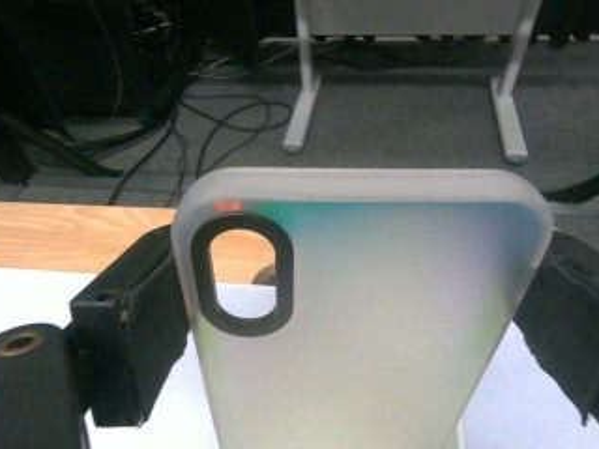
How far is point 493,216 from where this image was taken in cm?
6.8

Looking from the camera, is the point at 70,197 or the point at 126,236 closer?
the point at 126,236

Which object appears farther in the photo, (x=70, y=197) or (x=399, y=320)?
(x=70, y=197)

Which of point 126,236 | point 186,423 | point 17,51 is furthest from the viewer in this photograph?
point 17,51

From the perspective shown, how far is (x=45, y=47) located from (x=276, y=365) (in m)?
1.527

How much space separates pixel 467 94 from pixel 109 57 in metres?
1.303

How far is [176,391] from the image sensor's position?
0.901ft

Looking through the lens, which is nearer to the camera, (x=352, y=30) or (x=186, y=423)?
(x=186, y=423)

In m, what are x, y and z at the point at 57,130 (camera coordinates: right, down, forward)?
(-0.796, -0.311, 1.351)

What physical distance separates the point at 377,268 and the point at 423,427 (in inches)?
2.46

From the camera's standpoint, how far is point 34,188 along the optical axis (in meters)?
1.443

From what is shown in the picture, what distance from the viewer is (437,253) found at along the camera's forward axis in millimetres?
72

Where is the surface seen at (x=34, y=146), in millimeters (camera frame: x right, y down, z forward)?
(-926, -272, 1439)

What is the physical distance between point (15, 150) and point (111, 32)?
0.524 meters

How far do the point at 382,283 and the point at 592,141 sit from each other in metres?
1.644

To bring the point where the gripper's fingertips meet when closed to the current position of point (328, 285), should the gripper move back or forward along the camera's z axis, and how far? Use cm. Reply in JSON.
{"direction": "back", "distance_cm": 3.6}

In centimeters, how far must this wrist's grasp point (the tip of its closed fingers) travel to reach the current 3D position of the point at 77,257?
35.7

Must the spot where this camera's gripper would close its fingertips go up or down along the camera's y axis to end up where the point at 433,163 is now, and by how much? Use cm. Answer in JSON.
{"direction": "up", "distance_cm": 20.9}

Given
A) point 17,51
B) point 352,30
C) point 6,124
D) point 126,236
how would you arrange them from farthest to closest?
point 352,30, point 6,124, point 17,51, point 126,236

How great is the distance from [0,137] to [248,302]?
1.424m

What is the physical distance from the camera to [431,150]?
138.6 cm

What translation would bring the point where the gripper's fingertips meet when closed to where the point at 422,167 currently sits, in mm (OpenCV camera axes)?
(395, -195, 1224)

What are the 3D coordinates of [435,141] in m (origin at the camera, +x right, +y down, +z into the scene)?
(0.477, -0.292, 1.414)

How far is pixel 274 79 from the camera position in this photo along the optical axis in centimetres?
177.9

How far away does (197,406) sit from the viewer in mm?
266

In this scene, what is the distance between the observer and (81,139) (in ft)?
5.094

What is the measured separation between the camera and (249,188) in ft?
0.219
